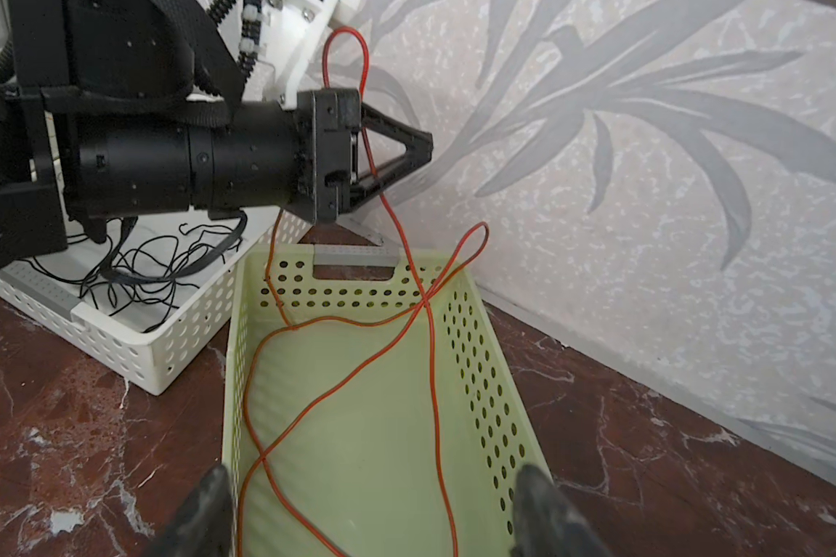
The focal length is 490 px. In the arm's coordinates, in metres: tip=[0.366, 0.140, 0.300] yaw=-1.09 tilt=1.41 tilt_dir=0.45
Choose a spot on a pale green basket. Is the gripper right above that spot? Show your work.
Pale green basket: pixel (353, 464)
Where the gripper would land: below the image
Error right in the image: about 0.040 m
Error up in the image: about 0.153 m
Image right, in the arm's axes = (cos(yaw), sin(yaw)) = (cos(-1.09), sin(-1.09)) = (0.462, -0.887)
Image up, in the arm's axes = (-sin(yaw), cos(yaw)) = (0.887, 0.462)
Move = error right * image right + error up * image up = 0.040 * (0.462, -0.887) + 0.153 * (0.887, 0.462) = (0.154, 0.035) m
New position = tip + move = (0.366, 0.140) + (0.154, 0.035) = (0.520, 0.175) m
Length of the move = sqrt(0.154^2 + 0.035^2) = 0.158 m
Lined up (within 0.02 m)? 0.158 >= 0.02, so no
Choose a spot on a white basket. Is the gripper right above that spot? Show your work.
White basket: pixel (149, 358)
Where the gripper would land: below the image
Error right in the image: about -0.119 m
Error up in the image: about 0.183 m
Image right, in the arm's axes = (cos(yaw), sin(yaw)) = (cos(-1.09), sin(-1.09)) = (0.462, -0.887)
Image up, in the arm's axes = (-sin(yaw), cos(yaw)) = (0.887, 0.462)
Move = error right * image right + error up * image up = -0.119 * (0.462, -0.887) + 0.183 * (0.887, 0.462) = (0.107, 0.190) m
New position = tip + move = (0.366, 0.140) + (0.107, 0.190) = (0.473, 0.330) m
Length of the move = sqrt(0.107^2 + 0.190^2) = 0.218 m
Lined up (within 0.02 m)? 0.218 >= 0.02, so no
